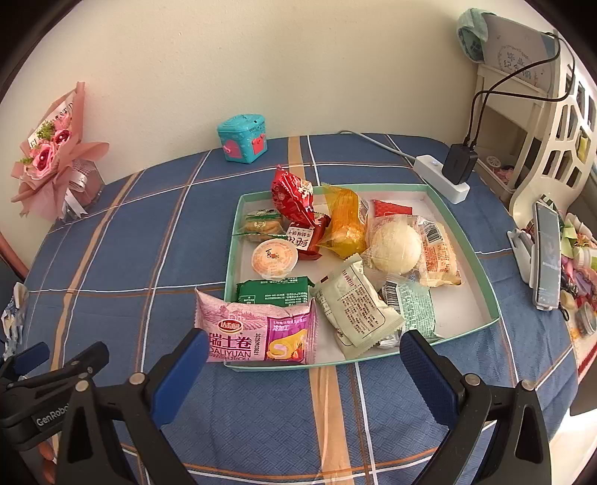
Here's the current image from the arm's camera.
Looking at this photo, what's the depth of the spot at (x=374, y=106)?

Looks like 43.9 cm.

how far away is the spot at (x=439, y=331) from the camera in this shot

It's roughly 21.0 cm from the lens.

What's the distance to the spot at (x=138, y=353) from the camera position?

20.8 cm from the camera.

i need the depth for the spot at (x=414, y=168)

38.9 cm from the camera.

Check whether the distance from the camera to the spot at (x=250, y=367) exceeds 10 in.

no

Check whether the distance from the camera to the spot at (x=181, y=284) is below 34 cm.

yes

